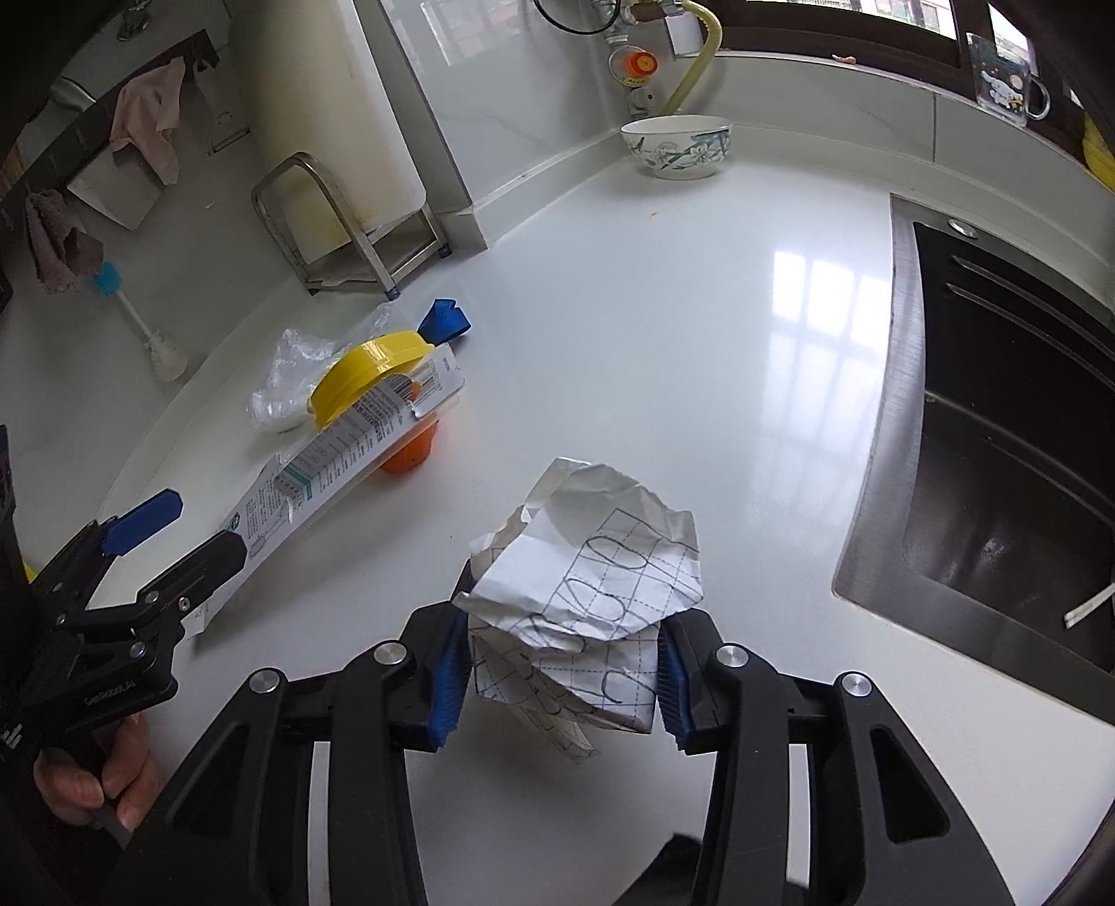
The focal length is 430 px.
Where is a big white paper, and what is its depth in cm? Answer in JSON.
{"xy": [578, 577], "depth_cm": 8.5}
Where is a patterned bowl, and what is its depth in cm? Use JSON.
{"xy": [687, 146], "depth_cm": 29.6}
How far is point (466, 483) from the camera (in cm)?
19.3
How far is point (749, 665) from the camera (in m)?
0.07
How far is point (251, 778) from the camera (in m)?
0.04
